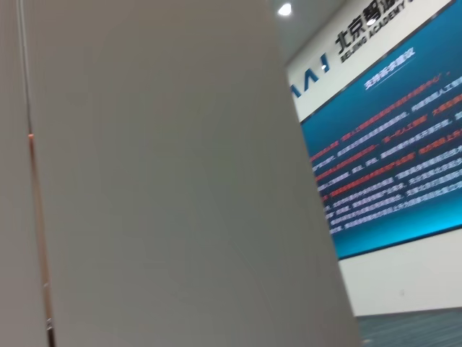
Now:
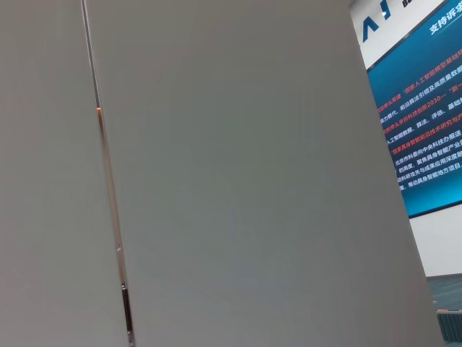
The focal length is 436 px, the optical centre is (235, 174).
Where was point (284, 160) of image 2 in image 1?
[221, 200]
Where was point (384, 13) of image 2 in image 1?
[324, 66]
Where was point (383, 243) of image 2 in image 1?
[313, 283]
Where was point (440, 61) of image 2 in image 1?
[374, 113]
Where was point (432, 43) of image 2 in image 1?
[366, 96]
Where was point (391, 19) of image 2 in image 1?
[330, 72]
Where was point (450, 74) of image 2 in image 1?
[383, 126]
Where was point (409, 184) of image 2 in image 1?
[346, 226]
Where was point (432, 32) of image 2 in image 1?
[367, 87]
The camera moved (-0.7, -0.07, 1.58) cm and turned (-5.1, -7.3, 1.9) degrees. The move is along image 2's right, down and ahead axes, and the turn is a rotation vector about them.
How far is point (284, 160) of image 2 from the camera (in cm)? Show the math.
In image 1: (221, 200)
Lens distortion: small
Without the rotation = (221, 200) rotated by (5.1, 7.3, -1.9) degrees = (277, 161)
Parallax in x = 277 - 284 = -7 px, too small to triangulate
Estimated depth ≈ 53.1 cm
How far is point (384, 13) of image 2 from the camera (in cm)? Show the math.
In image 1: (324, 66)
Lens distortion: small
Without the rotation = (324, 66) rotated by (5.1, 7.3, -1.9) degrees = (383, 15)
Parallax in y = 15 - 13 = 2 px, too small to triangulate
Estimated depth ≈ 647.2 cm
